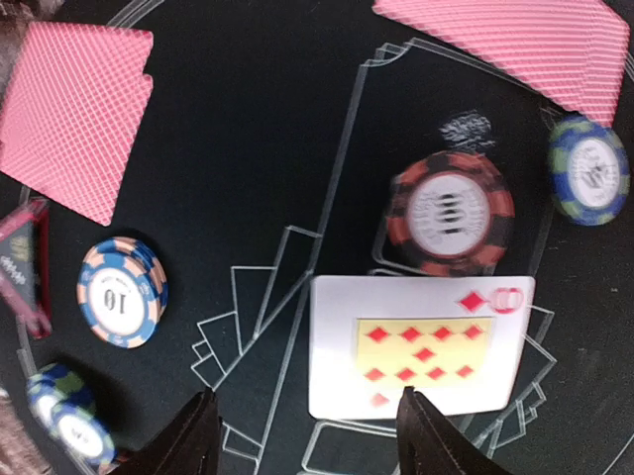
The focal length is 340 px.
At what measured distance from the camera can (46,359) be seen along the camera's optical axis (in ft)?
0.458

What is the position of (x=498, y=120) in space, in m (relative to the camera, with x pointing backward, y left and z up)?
(-0.109, -0.072, 0.044)

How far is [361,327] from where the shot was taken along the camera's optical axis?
0.404 feet

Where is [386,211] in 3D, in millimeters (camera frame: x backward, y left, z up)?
(-117, -28, 9)

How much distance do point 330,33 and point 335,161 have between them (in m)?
0.049

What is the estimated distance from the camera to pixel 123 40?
0.113m

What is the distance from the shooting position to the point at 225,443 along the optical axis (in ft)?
0.449

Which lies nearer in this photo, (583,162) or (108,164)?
(583,162)

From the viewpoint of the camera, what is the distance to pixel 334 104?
11.3 cm

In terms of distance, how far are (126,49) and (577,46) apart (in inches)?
7.56

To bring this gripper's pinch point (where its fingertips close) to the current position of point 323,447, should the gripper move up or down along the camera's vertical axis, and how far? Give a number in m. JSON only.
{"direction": "down", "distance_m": 0.043}

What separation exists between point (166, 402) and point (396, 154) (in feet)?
0.473

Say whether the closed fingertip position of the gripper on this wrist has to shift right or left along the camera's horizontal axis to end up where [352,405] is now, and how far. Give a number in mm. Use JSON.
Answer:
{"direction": "right", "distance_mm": 18}

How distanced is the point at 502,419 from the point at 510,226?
9.2cm

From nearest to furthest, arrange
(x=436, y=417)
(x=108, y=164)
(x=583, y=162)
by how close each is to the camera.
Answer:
(x=436, y=417) → (x=583, y=162) → (x=108, y=164)

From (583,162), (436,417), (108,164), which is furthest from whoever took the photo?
(108,164)

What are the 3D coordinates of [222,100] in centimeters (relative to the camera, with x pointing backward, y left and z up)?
(-11.5, 3.1, 5.0)

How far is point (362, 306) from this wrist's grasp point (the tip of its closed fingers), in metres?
0.044

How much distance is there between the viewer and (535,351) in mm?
120

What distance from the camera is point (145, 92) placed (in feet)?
0.380

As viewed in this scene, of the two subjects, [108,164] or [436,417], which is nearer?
[436,417]

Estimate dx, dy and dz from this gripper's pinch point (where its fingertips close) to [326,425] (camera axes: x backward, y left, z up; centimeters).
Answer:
(-3.7, -0.8, -2.9)

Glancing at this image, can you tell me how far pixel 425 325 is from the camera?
0.121 metres

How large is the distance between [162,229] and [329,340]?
0.253ft

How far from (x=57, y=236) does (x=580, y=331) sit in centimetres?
24.5

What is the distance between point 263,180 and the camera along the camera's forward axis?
0.388 feet

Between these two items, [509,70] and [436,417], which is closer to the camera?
[436,417]
